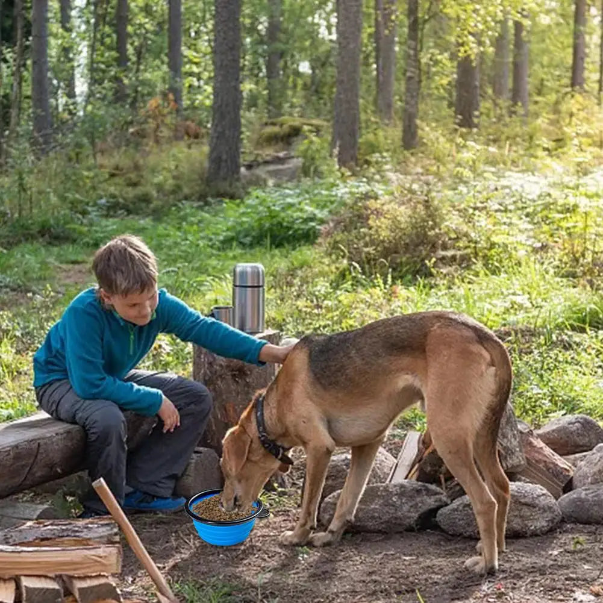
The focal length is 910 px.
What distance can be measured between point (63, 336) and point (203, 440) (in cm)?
123

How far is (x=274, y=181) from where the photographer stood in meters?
19.0

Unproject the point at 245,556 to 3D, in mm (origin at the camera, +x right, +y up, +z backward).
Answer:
(-288, -1310, -4691)

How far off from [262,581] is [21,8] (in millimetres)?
18369

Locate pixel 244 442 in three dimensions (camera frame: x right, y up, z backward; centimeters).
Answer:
(-31, -75, -488)

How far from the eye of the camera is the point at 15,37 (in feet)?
83.8

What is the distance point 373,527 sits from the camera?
4.91 metres

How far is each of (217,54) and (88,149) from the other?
12.7 feet

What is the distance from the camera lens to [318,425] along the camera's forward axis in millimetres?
4703

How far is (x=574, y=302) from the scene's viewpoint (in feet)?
29.2

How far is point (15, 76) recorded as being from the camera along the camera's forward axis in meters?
17.0

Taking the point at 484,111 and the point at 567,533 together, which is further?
the point at 484,111

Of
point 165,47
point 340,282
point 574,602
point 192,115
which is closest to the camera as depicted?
point 574,602

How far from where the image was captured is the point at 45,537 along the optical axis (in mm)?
3916

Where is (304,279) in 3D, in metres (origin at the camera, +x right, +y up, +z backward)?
(0.04, 0.26, -10.87)

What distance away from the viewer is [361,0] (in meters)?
18.7

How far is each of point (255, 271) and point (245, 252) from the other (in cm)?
775

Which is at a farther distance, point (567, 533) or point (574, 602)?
point (567, 533)

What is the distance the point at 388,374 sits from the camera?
449 cm

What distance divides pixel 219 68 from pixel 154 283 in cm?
1390

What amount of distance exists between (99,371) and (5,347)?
12.2ft

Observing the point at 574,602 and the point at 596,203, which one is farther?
the point at 596,203

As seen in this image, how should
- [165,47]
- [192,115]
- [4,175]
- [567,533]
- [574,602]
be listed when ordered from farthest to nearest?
1. [165,47]
2. [192,115]
3. [4,175]
4. [567,533]
5. [574,602]
